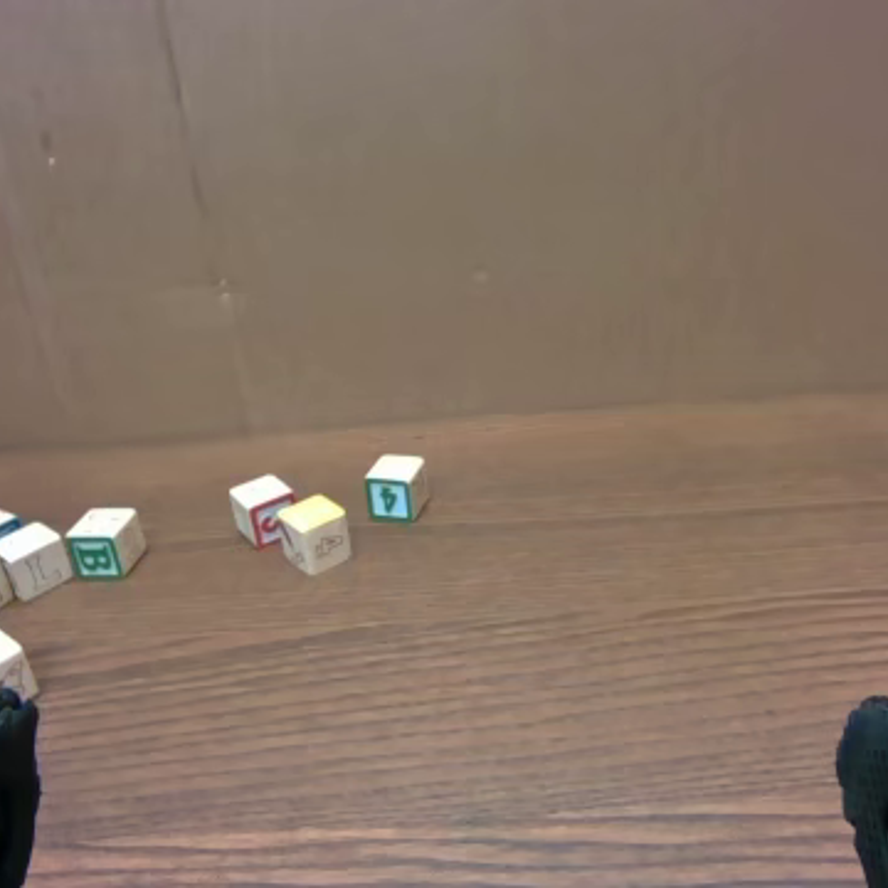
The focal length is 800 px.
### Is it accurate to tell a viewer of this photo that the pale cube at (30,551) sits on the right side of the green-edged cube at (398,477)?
no

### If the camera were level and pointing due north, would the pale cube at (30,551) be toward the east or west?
west

